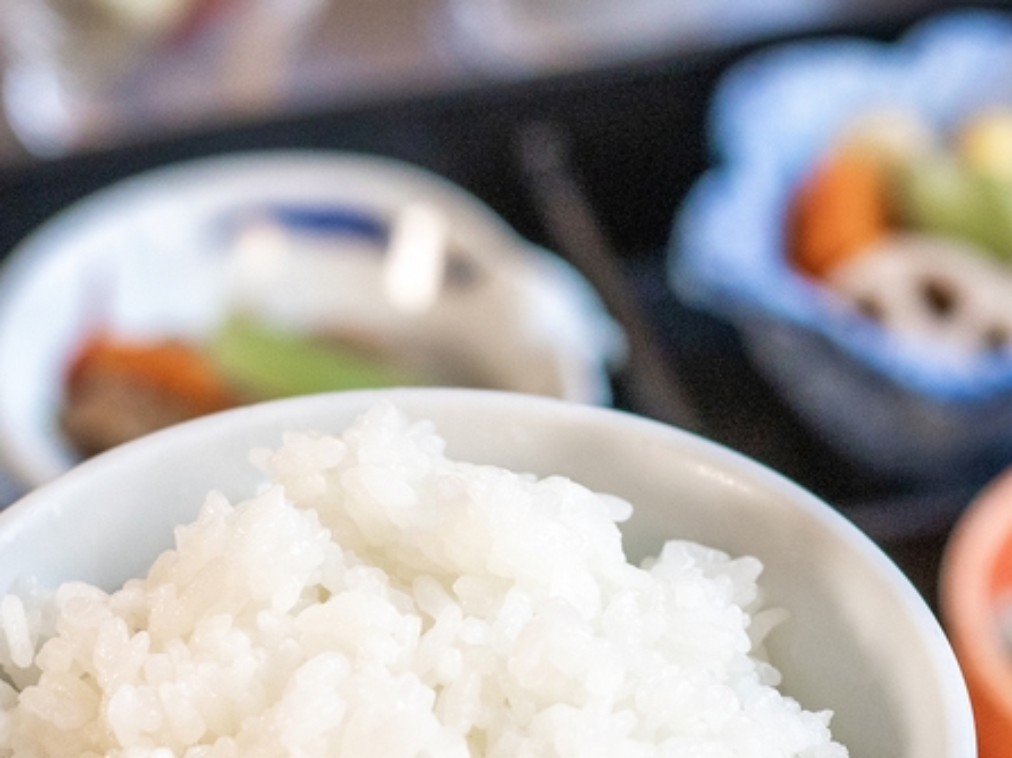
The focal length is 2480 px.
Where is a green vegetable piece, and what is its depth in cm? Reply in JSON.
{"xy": [293, 361], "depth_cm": 46.2}
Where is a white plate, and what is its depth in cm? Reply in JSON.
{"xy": [198, 280], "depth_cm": 47.5}
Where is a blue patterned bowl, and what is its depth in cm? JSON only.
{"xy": [883, 366], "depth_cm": 46.0}
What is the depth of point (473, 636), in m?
0.277
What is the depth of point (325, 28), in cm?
57.4
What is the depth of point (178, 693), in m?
0.272
